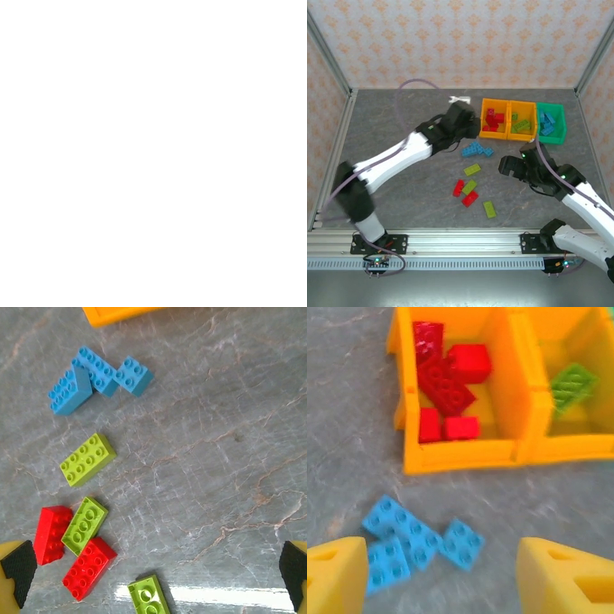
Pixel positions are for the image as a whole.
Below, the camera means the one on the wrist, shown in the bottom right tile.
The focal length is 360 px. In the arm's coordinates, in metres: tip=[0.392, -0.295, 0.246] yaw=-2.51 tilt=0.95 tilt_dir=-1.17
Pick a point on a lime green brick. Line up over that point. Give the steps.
Lime green brick: at (572, 386)
Going straight down, the gripper lands at: (359, 583)
Error right in the image ≈ 0.205 m
Error up in the image ≈ 0.197 m
Image right, in the arm's axes = (cos(yaw), sin(yaw)) = (cos(-2.51), sin(-2.51)) = (-0.807, -0.590)
Image up, in the arm's axes = (-sin(yaw), cos(yaw)) = (0.590, -0.807)
Move = error right * image right + error up * image up = 0.205 * (-0.807, -0.590) + 0.197 * (0.590, -0.807) = (-0.049, -0.280) m
New position = tip + move = (0.392, -0.295) + (-0.049, -0.280) = (0.343, -0.575) m
Length of the move = sqrt((-0.049)^2 + (-0.280)^2) = 0.284 m
Already lined up (within 0.02 m)? 0.284 >= 0.02, so no
